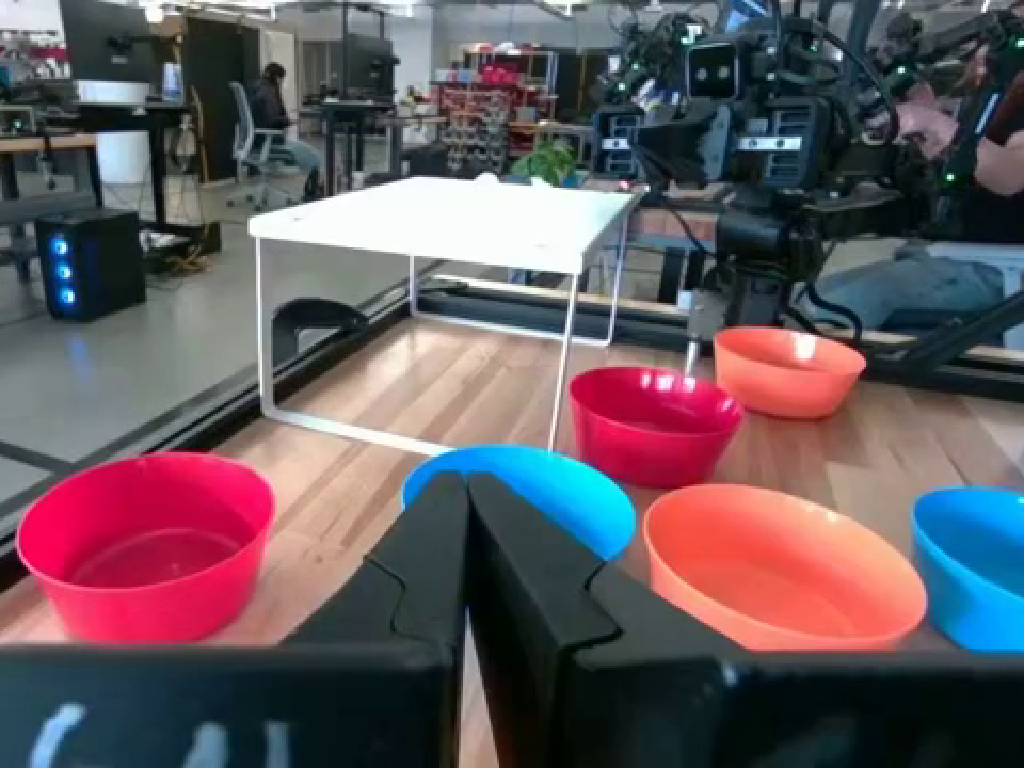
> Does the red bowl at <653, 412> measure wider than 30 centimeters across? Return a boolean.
false
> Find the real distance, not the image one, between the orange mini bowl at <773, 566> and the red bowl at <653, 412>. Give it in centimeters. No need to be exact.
18 centimeters
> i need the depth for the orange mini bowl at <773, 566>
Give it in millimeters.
364 millimeters
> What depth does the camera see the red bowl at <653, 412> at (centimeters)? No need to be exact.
53 centimeters
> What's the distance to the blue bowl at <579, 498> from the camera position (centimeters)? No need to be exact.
38 centimeters
